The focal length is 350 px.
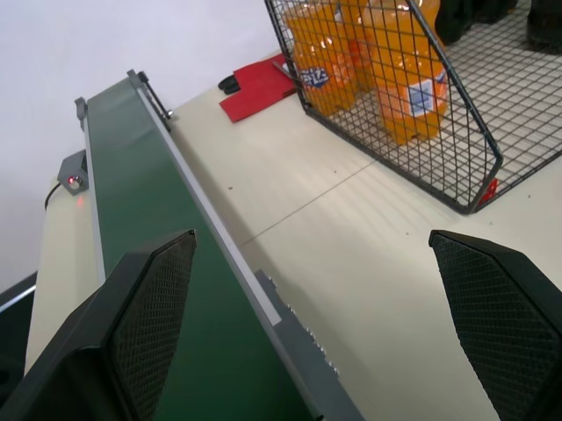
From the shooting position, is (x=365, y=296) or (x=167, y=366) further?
(x=365, y=296)

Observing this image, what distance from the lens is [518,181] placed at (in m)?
0.255

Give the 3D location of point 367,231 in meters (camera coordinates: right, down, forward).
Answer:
(0.069, 0.015, 0.277)

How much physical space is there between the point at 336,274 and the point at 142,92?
42.1 centimetres

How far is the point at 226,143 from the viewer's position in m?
0.458

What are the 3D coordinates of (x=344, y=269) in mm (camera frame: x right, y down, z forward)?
(48, 43, 259)

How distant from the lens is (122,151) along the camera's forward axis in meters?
0.377

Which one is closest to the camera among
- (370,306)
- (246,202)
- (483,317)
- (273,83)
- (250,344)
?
(483,317)

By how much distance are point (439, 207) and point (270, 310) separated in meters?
0.169

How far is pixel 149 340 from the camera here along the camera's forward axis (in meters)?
0.070

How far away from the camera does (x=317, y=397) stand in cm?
13.3

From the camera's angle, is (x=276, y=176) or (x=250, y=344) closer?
(x=250, y=344)

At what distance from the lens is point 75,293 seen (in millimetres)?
349

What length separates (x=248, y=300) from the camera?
6.90 inches

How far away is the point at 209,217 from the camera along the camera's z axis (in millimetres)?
244

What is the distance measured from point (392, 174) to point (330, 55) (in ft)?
0.516

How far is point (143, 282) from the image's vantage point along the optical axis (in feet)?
0.225

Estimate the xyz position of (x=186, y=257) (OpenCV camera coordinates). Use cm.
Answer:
(-2.6, 1.3, 9.7)

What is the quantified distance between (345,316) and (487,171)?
0.162 meters

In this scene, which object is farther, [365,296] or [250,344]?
[365,296]

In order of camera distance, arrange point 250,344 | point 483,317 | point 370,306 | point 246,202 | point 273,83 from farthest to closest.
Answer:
point 273,83 → point 246,202 → point 370,306 → point 250,344 → point 483,317

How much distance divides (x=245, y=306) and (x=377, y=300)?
103 millimetres
